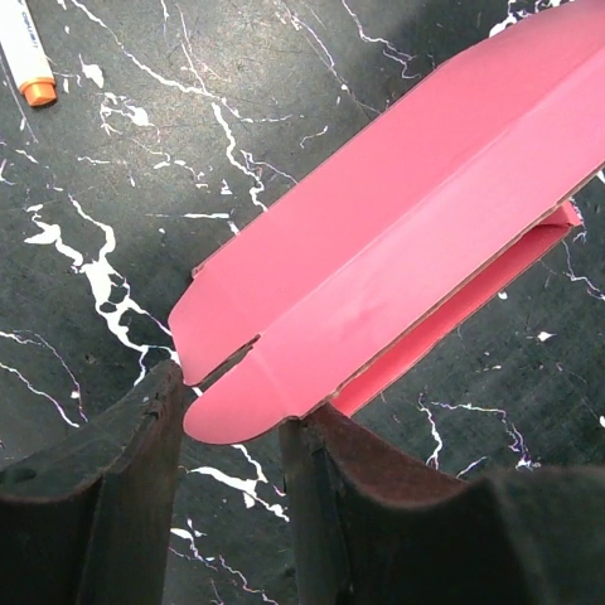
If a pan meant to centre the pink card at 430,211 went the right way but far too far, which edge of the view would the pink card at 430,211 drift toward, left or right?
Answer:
Left
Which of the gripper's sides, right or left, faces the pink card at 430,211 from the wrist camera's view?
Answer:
Right
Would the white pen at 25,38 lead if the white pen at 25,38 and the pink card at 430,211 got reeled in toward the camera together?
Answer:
No
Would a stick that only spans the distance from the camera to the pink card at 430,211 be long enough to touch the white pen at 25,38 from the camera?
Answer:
No
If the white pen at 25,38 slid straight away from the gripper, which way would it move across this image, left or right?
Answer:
Left
